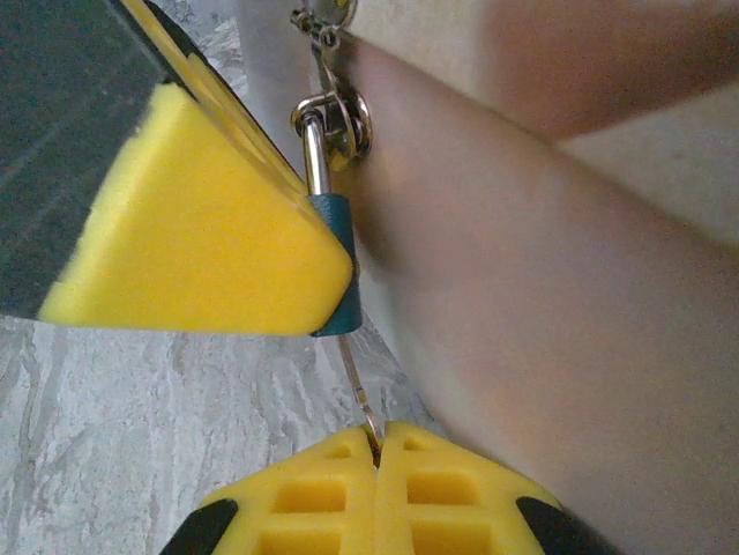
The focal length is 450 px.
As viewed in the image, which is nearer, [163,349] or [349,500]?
[349,500]

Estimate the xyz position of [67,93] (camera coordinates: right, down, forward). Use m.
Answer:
(-0.030, -0.018, 0.045)

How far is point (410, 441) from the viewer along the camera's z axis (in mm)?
83

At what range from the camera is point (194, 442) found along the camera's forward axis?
20.3 cm

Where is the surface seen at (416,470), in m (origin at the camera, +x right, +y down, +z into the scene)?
(0.007, 0.031, 0.072)

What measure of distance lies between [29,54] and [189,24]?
24.24 inches

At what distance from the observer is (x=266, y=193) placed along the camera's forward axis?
2.28 inches

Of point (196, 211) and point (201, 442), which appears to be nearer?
point (196, 211)

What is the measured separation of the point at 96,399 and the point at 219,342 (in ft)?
0.26

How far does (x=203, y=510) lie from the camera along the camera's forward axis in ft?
0.20

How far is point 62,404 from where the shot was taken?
9.89 inches

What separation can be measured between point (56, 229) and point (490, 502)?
6.4 cm

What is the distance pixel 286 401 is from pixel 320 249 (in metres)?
0.15

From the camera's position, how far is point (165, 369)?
236 millimetres

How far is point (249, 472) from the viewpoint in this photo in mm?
185

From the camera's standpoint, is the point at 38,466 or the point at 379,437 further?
the point at 38,466

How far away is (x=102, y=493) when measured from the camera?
0.21 meters

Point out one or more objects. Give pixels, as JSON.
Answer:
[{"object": "padlock", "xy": [335, 215]}, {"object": "thin key", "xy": [359, 392]}]
